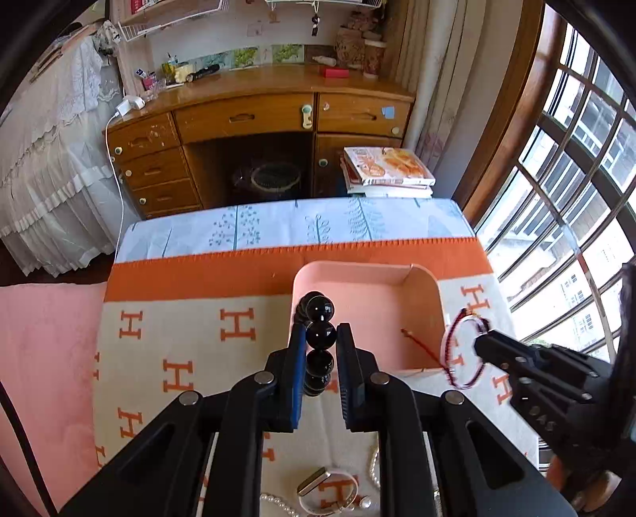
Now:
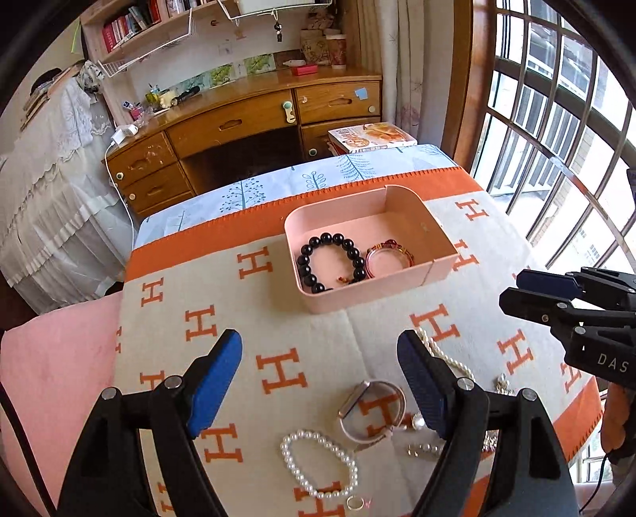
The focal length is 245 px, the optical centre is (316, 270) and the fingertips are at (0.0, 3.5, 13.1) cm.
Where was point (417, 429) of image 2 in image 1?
[363, 508]
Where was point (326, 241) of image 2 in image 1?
[316, 320]
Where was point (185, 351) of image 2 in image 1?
[161, 402]
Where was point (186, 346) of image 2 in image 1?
[163, 397]
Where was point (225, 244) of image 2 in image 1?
[209, 291]
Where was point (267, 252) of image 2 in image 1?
[252, 315]
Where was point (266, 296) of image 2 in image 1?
[246, 368]
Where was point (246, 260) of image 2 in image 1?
[229, 319]
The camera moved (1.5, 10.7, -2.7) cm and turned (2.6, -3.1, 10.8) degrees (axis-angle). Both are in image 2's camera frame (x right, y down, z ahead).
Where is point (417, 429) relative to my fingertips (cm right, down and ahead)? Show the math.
In image 1: (363, 508)
Lens distortion: too large to triangulate
Estimated depth ≈ 18.5 cm
Right of the camera ≈ 9.7 cm
Down from the camera ≈ 15.4 cm
Offset = (right, down, depth) - fingertips = (9.7, 15.4, 18.5) - (0.0, 3.5, 13.1) = (9.7, 11.9, 5.4) cm
Between the fingers? no
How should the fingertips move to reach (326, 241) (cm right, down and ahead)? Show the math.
In image 1: (316, 320)
Lens distortion: small
With the camera's turn undone = (316, 320) rotated by (-2.6, 3.1, -10.8) degrees = (340, 330)
Parallax in y = 330 - 241 = 89 px
Pixels from centre = 330 - 270 = 60 px
Depth = (focal length · move down - pixels from centre · move ahead) / parallax = (245 · 10.7 - 60 · (-2.7)) / 89 = (2621.5 - (-162)) / 89 = 2783.5 / 89 = 31.3 cm
Right of the camera = (x - centre x) · depth / focal length = (326 - 316) · 31.3 / 245 = 1.3 cm
Down from the camera = (y - centre y) · depth / focal length = (241 - 270) · 31.3 / 245 = -3.7 cm
Offset = (right, down, depth) - fingertips = (1.3, -3.7, 31.3) - (0.0, 3.5, 13.1) = (1.3, -7.2, 18.2) cm
Between the fingers? no
